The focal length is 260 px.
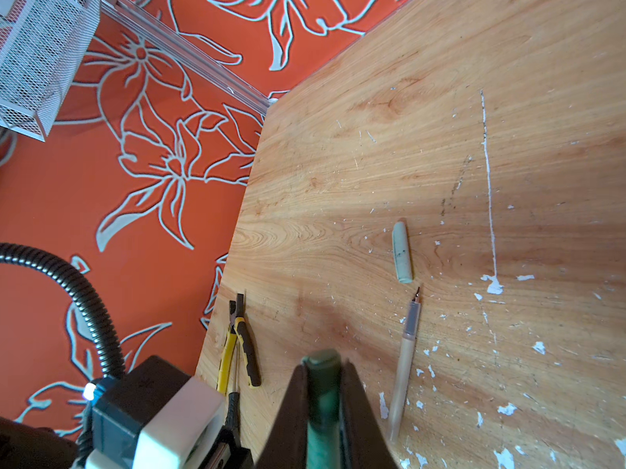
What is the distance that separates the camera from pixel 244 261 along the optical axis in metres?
0.56

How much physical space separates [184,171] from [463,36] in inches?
23.30

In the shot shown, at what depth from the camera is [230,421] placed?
41.3 cm

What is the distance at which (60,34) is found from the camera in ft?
1.48

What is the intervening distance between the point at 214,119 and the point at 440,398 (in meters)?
0.70

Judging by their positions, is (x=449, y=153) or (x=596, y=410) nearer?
(x=596, y=410)

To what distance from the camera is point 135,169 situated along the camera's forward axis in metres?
0.58

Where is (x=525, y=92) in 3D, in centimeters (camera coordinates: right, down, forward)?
(18.2, -11.4, 21.3)

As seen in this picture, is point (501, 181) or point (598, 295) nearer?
point (598, 295)

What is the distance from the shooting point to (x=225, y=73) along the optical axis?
2.167ft

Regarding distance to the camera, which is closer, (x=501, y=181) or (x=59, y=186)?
(x=501, y=181)

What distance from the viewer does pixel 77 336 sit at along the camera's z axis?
52.3 cm

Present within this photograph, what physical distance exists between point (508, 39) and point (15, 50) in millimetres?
675

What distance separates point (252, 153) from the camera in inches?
28.96

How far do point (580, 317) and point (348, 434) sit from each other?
7.17 inches

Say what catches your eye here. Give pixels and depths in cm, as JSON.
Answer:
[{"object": "loose pale cap", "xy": [402, 252], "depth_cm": 25.7}, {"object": "pale pen", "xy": [403, 364], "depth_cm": 23.0}]

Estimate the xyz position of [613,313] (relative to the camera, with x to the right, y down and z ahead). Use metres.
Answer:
(0.176, 0.043, 0.147)

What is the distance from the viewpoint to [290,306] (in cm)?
39.7
